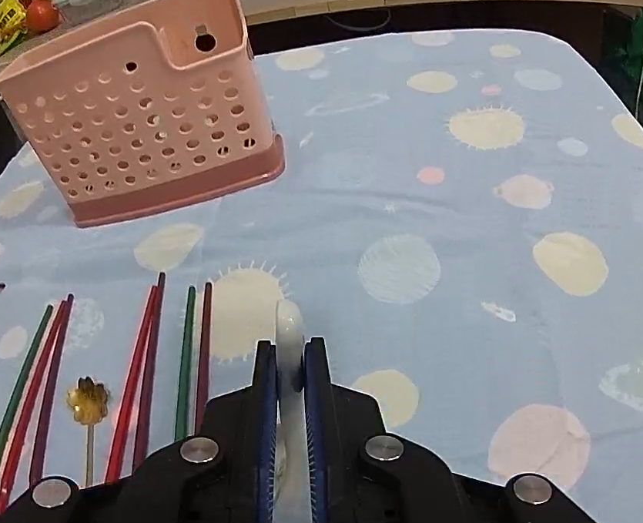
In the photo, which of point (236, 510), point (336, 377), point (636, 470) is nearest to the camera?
point (236, 510)

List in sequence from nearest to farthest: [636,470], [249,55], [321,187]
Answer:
[636,470] < [249,55] < [321,187]

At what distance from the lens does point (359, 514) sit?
0.064 metres

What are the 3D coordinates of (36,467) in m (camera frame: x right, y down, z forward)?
(-0.163, 0.123, 0.224)

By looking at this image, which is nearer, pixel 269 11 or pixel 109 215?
pixel 109 215

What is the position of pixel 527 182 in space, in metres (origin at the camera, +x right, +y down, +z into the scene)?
(0.143, -0.052, 0.304)

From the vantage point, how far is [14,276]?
342mm

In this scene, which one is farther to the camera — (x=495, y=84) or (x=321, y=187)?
(x=495, y=84)

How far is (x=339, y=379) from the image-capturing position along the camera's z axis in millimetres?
238

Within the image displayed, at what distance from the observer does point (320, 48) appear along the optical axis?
1.688 feet

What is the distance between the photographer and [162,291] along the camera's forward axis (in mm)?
299

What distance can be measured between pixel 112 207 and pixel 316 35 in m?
0.392

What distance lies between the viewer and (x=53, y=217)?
0.390 meters

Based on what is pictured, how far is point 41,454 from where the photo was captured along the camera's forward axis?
0.229 m

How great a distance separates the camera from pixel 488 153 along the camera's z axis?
0.331 m

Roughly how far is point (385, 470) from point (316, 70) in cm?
46.9

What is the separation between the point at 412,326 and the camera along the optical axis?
0.248m

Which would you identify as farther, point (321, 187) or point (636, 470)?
point (321, 187)

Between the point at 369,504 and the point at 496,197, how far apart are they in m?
0.269

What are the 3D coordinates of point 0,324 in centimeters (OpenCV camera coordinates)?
(-24.7, 5.2, 30.7)

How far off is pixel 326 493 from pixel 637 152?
367mm

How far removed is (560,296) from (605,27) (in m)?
0.728

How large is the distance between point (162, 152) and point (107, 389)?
172 mm
